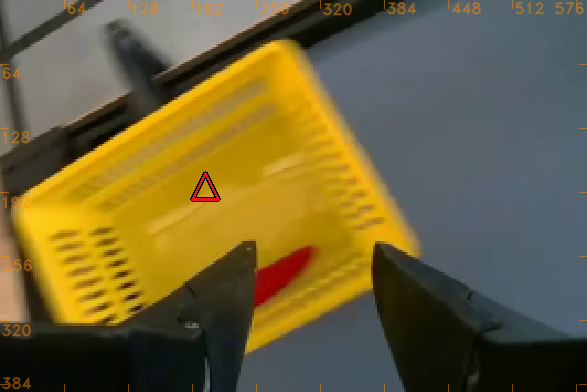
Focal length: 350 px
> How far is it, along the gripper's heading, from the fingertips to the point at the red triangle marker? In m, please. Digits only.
0.107
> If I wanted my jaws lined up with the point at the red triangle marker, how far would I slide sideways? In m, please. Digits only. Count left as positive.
0.052
